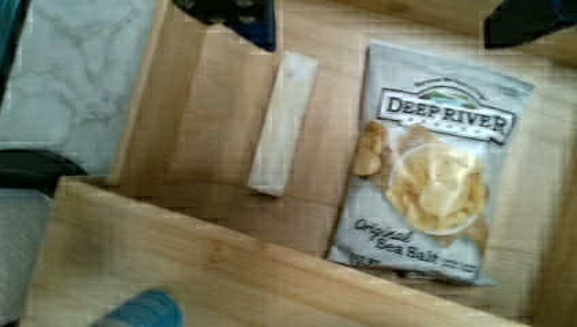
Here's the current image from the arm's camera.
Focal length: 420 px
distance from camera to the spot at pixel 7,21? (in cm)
Roughly 43.3 cm.
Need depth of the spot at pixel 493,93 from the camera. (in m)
Roughly 0.335 m.
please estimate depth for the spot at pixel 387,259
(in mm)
The spot at pixel 387,259 sits about 328 mm away.
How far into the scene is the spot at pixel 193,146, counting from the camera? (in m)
0.381 m from the camera.
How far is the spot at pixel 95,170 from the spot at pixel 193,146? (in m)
Somewhere around 0.118 m.
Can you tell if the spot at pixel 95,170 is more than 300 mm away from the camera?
yes
